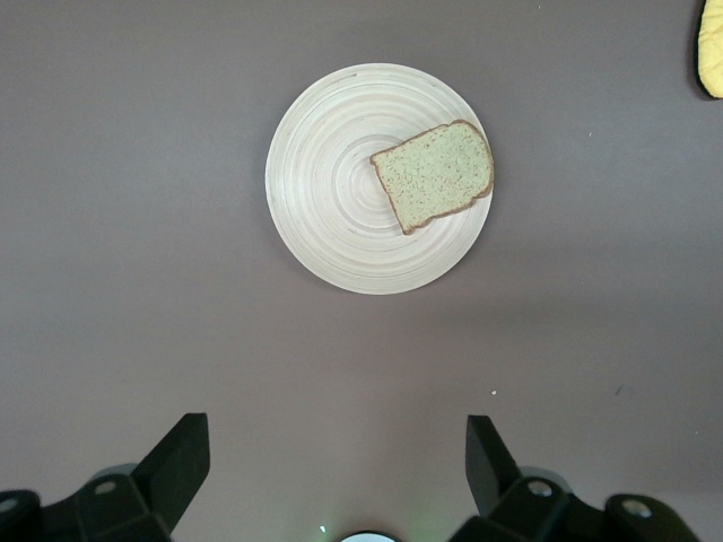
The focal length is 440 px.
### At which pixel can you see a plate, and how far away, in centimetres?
(328, 192), 61.4 centimetres

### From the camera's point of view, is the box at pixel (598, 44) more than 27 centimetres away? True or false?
not in the image

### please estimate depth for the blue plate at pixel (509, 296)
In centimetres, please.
not in this picture

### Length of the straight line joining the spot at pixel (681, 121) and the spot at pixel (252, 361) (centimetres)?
69.7

